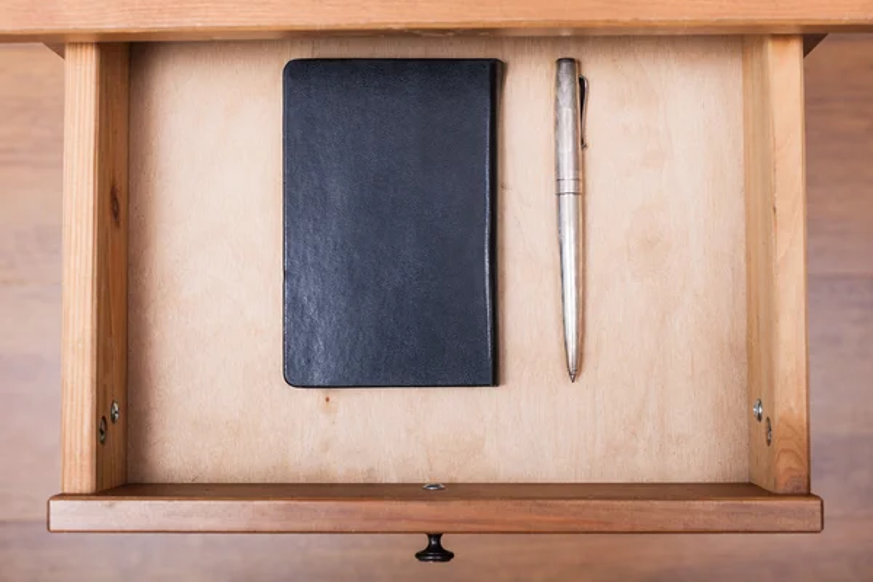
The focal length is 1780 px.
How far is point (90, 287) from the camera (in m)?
0.725
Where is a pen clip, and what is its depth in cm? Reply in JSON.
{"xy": [582, 109], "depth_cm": 75.8}
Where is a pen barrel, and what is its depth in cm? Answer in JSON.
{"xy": [571, 275], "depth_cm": 74.7}
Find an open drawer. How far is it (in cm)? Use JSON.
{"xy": [515, 438], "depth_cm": 75.2}
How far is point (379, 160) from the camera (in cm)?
74.9
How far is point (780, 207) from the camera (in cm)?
71.5
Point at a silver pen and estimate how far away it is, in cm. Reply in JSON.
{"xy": [569, 198], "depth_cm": 75.0}
